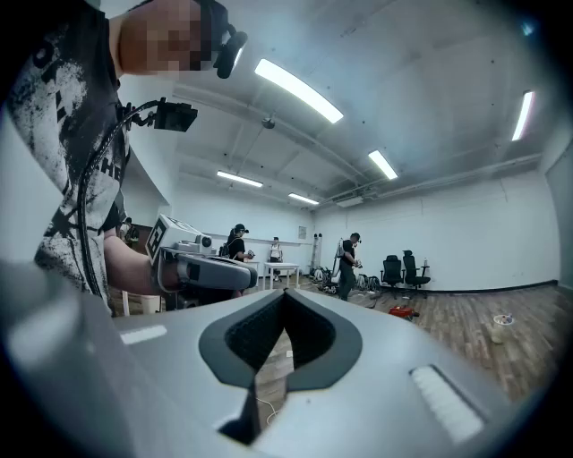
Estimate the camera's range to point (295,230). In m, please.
5.99

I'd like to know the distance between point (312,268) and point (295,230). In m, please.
1.89

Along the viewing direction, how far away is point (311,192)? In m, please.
4.97

